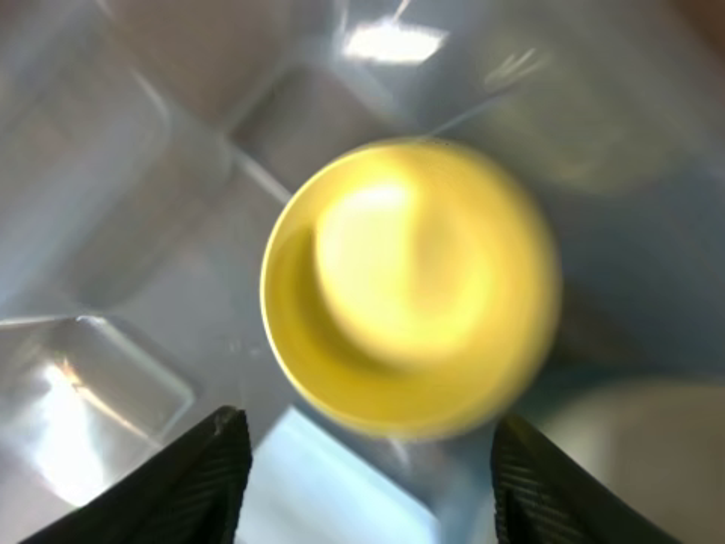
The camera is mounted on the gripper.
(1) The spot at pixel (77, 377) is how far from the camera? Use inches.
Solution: about 9.4 in
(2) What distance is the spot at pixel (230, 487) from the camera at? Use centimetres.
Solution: about 9.4 cm
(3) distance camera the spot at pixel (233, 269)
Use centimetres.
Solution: about 24.7 cm
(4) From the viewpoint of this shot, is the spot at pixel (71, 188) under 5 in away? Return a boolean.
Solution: false
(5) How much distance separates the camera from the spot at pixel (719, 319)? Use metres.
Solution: about 0.294 m
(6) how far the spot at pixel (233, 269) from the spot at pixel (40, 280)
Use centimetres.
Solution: about 9.1 cm
